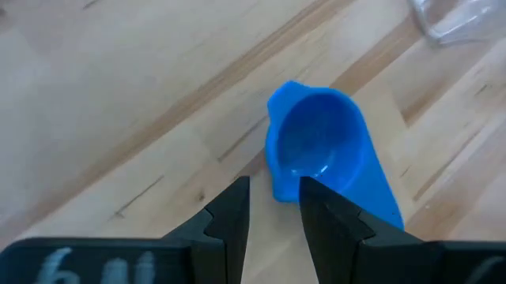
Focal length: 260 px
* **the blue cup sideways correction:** right by 22 millimeters
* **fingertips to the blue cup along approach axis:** 26 millimeters
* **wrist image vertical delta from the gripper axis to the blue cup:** up by 11 millimeters
